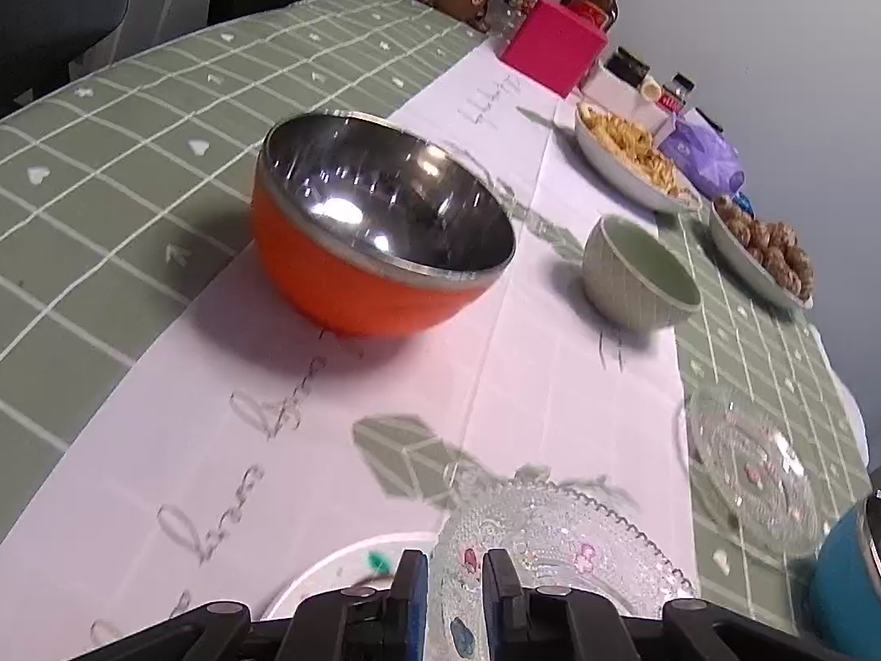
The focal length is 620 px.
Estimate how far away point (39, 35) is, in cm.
32.6
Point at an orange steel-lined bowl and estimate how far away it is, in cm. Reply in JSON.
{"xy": [388, 208], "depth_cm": 29.7}
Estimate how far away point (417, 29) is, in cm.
68.1
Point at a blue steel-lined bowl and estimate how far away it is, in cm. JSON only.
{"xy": [874, 592], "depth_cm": 29.4}
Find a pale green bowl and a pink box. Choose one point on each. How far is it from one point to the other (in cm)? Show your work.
Pale green bowl: pixel (636, 282), depth ≈ 38.6 cm
Pink box: pixel (553, 47), depth ≈ 75.1 cm
Difference in the image plane ≈ 43.7 cm
Depth difference = 75.1 - 38.6 = 36.5 cm
Straight-line distance = sqrt(difference in the image plane^2 + depth difference^2) = sqrt(43.7^2 + 36.5^2) = 56.9 cm
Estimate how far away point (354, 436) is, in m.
0.255
